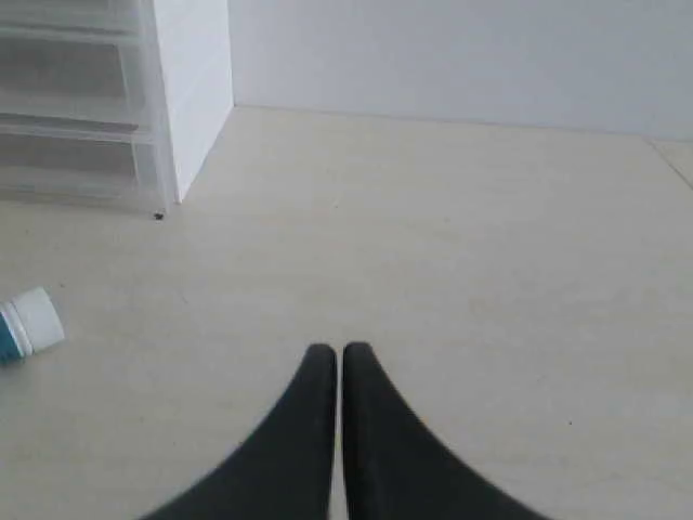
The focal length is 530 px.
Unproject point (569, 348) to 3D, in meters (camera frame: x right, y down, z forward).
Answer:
(0.148, 0.073, 0.355)

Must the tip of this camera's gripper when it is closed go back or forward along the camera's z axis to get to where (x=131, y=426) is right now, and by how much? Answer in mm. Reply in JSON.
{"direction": "forward", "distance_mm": 166}

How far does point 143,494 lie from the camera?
0.26m

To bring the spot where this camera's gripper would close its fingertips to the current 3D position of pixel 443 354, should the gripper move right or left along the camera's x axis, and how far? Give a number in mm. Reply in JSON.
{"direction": "right", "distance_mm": 64}

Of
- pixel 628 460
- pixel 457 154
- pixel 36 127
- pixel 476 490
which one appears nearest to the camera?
pixel 476 490

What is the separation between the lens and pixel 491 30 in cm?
59.5

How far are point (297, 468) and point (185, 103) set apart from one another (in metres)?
0.46

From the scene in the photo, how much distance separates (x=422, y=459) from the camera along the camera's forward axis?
73mm

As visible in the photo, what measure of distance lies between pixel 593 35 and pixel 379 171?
0.29 metres

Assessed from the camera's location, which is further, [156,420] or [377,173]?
[377,173]

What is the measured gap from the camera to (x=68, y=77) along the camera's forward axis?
1.336 feet

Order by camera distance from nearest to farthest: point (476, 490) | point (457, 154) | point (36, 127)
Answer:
1. point (476, 490)
2. point (36, 127)
3. point (457, 154)

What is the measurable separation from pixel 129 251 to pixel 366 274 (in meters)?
0.18

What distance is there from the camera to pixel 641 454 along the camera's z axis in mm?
290

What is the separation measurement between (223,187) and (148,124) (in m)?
0.10

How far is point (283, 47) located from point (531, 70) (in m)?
0.29

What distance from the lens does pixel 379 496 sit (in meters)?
0.06

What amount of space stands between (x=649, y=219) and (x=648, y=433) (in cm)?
26.4

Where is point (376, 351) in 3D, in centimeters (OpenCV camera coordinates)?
(2.0, 7.3, 34.0)

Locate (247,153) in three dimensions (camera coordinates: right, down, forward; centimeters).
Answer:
(-10.3, -8.9, 56.7)

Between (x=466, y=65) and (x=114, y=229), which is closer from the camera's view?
(x=114, y=229)

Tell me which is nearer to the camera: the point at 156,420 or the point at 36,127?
the point at 156,420

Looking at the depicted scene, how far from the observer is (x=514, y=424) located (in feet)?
0.99

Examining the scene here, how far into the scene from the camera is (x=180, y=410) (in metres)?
0.30

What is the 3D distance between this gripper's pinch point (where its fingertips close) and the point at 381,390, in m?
0.03

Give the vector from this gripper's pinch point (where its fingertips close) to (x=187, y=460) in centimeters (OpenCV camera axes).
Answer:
(-7.8, 8.1, 15.1)

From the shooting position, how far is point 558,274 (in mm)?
421
